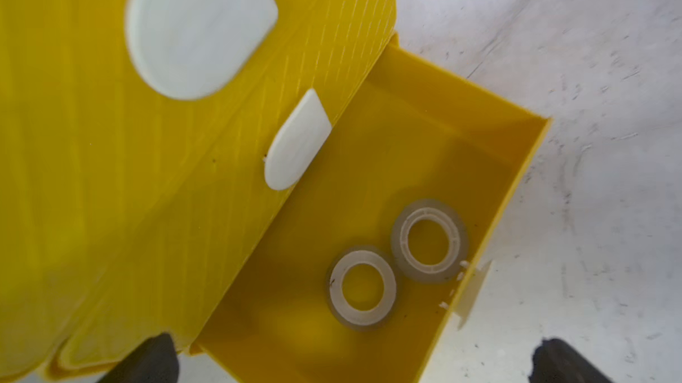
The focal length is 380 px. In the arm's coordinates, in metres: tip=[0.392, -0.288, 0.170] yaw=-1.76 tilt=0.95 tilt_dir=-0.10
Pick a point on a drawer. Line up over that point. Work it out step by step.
Drawer: pixel (425, 137)
Spot straight below the gripper: (390, 355)
Offset right in the image ~ 0.031 m
Offset up in the image ~ 0.128 m
Image right, in the arm's axes = (cos(yaw), sin(yaw)) = (cos(-1.76), sin(-1.76)) = (-0.188, -0.982)
Image up, in the arm's axes = (-sin(yaw), cos(yaw)) = (0.982, -0.188)
Move = offset right * image right + offset up * image up = 0.031 * (-0.188, -0.982) + 0.128 * (0.982, -0.188) = (0.120, -0.055) m
Target = tip + move = (0.392, -0.288) + (0.120, -0.055) = (0.512, -0.343) m
Length of the move = sqrt(0.120**2 + (-0.055)**2) = 0.132 m
Already lined up (within 0.02 m)? 0.132 >= 0.02, so no
